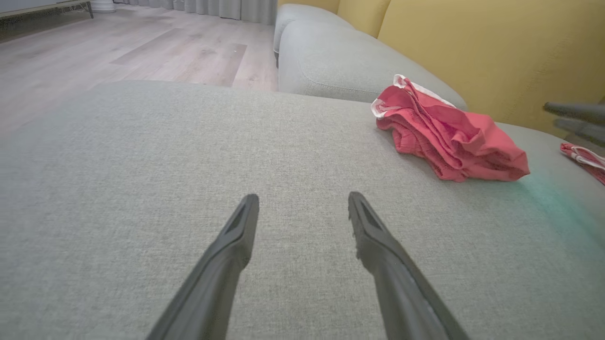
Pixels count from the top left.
What sign is the yellow cushion at column 513, row 51's horizontal offset from centre if rightward counts as positive, negative or positive?
Positive.
If this picture were projected onto a screen, which side would the garment at column 450, row 136 be on for the audience in front: right or left?
Right.
